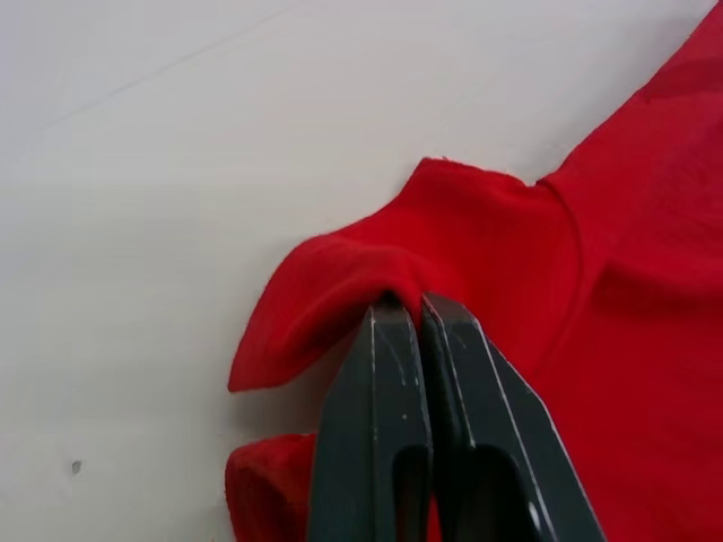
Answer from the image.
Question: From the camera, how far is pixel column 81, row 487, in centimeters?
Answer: 10.8 cm or so.

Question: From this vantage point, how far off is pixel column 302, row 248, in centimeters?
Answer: Somewhere near 13.2 cm.

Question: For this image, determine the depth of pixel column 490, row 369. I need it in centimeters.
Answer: The depth is 6.5 cm.

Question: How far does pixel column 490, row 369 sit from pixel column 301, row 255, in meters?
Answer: Around 0.073 m, point to point.

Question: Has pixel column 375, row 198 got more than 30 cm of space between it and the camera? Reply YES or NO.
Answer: NO

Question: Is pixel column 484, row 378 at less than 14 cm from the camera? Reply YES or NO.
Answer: YES

